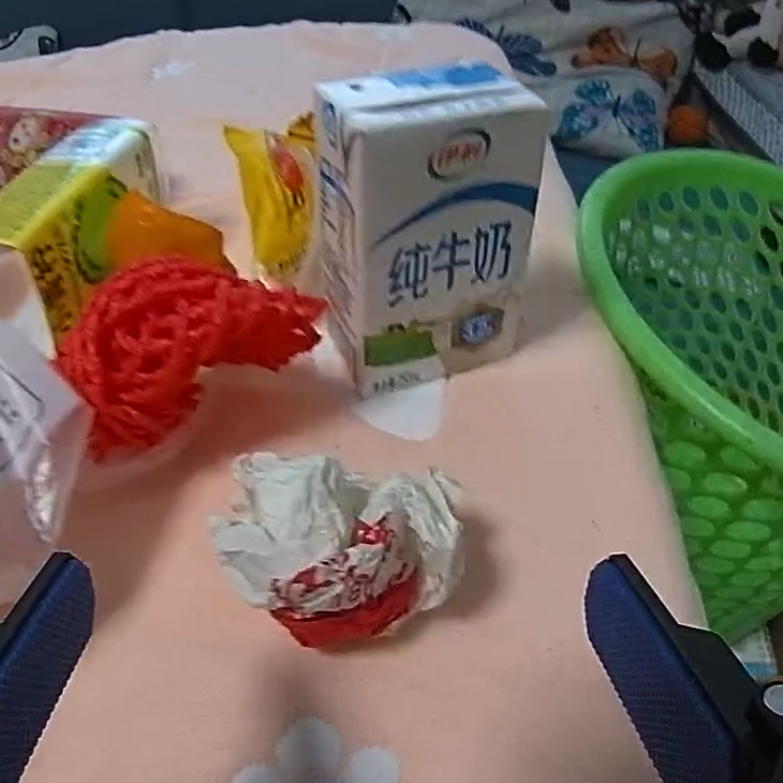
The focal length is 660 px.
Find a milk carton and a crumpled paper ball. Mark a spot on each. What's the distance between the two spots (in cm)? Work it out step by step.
Milk carton: at (431, 229), depth ≈ 19.7 cm
Crumpled paper ball: at (339, 546), depth ≈ 15.0 cm
Difference across the image ≈ 8.9 cm
Depth difference = 19.7 − 15.0 = 4.7 cm
Distance = √(difference across the image² + depth difference²) = √(8.9² + 4.7²) = 10.1 cm
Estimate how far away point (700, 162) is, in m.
0.352
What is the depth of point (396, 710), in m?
0.159
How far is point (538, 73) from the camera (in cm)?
106.3
